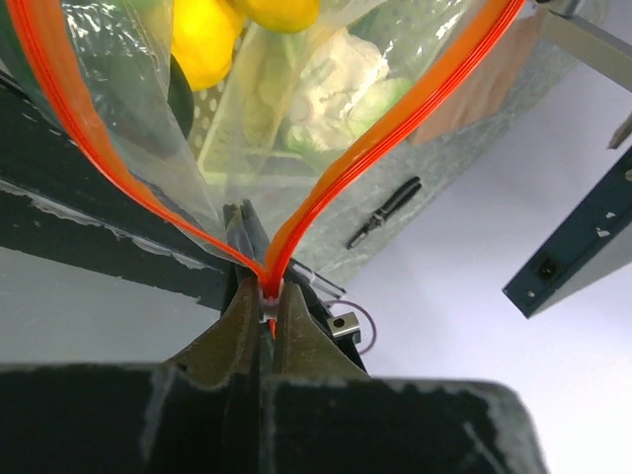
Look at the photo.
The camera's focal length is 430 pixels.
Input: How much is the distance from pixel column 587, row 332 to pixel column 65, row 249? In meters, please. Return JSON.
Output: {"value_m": 0.809}
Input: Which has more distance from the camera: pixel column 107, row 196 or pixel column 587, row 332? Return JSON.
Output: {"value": "pixel column 587, row 332"}
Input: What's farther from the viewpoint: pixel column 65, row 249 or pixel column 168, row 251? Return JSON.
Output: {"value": "pixel column 168, row 251"}
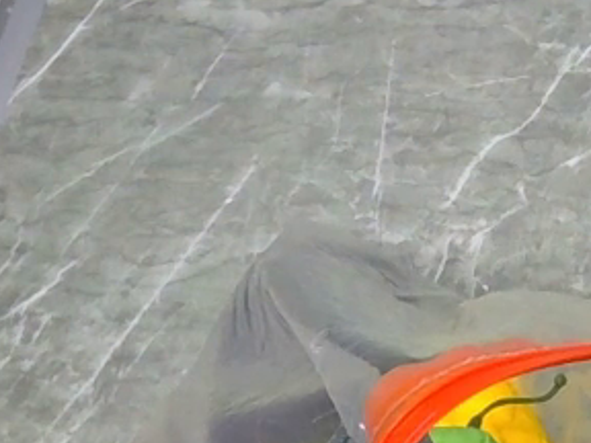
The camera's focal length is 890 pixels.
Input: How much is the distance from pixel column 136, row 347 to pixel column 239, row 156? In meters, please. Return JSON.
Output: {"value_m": 0.103}
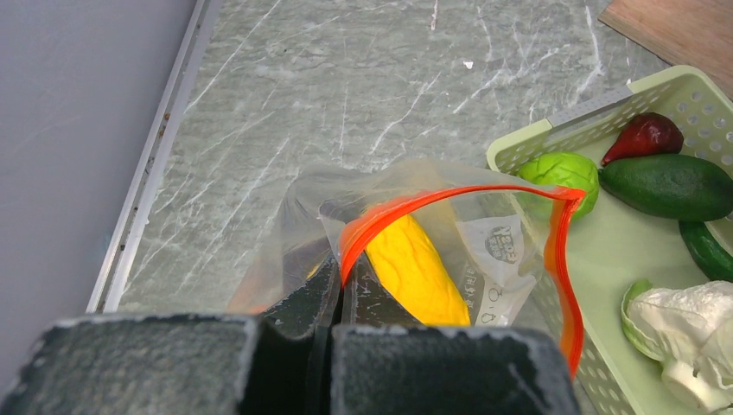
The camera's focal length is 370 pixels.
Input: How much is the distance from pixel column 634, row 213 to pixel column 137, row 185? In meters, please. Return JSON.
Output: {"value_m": 0.528}
